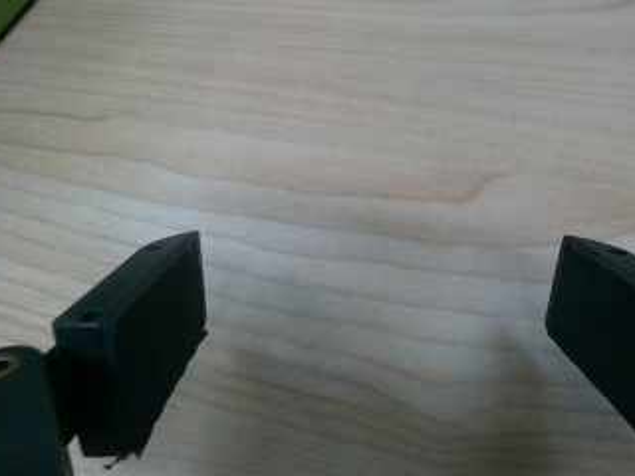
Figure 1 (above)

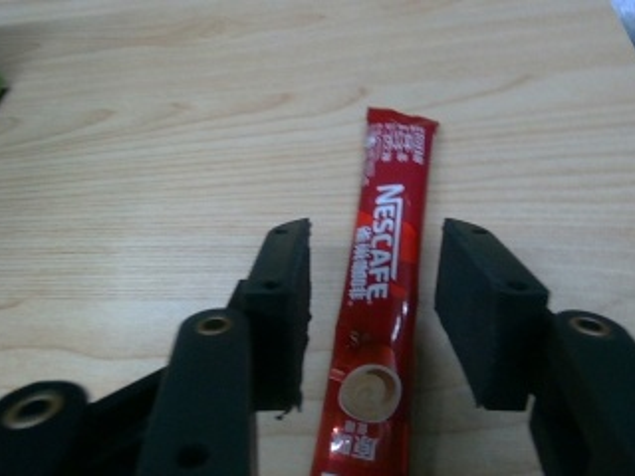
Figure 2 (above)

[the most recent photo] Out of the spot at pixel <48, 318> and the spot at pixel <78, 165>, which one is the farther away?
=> the spot at pixel <78, 165>
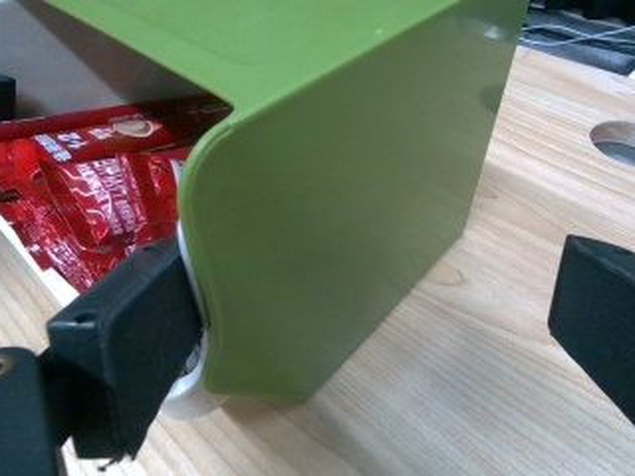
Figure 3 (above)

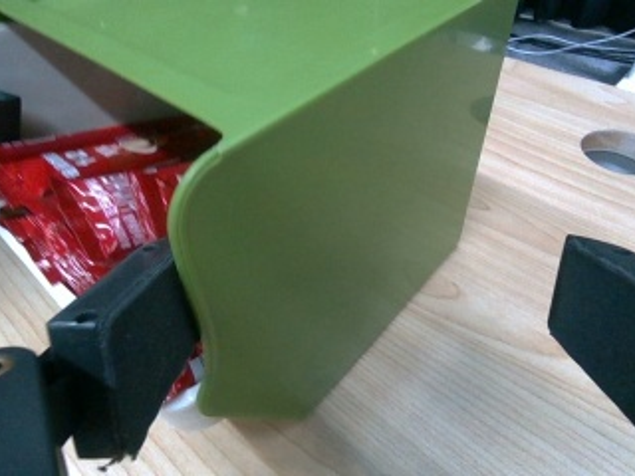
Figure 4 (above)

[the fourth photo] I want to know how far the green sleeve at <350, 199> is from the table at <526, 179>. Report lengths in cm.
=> approx. 19cm
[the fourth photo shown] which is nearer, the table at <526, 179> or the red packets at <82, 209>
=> the red packets
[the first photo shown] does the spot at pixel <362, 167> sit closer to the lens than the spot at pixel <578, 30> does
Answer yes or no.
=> yes
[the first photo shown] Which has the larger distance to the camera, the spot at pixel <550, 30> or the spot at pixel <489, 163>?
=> the spot at pixel <550, 30>
